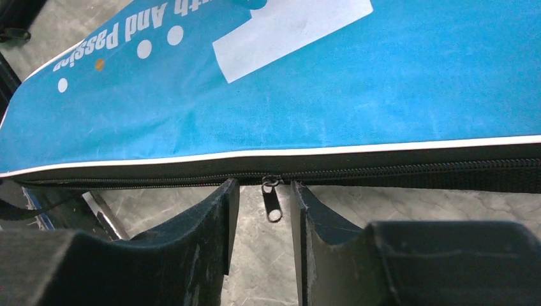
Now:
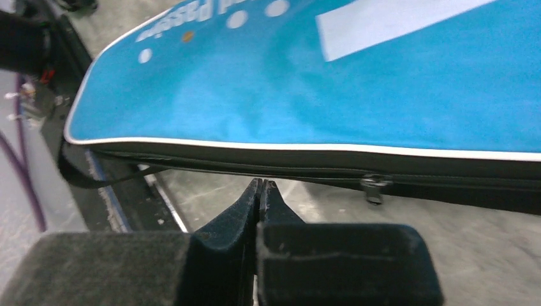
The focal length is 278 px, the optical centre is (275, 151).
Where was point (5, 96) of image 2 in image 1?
out of view
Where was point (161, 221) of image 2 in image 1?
hidden
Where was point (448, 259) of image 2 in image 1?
hidden
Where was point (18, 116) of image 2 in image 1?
out of view
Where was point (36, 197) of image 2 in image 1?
out of view
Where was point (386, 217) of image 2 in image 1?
hidden
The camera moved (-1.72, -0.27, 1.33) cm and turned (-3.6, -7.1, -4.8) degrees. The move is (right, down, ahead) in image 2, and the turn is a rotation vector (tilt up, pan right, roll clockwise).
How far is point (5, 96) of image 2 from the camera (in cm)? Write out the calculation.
In image 1: out of view, so can't triangulate
Depth by eye ≈ 38.1 cm
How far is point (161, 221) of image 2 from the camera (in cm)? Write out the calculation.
In image 1: hidden, so can't triangulate
Depth by eye ≈ 23.8 cm
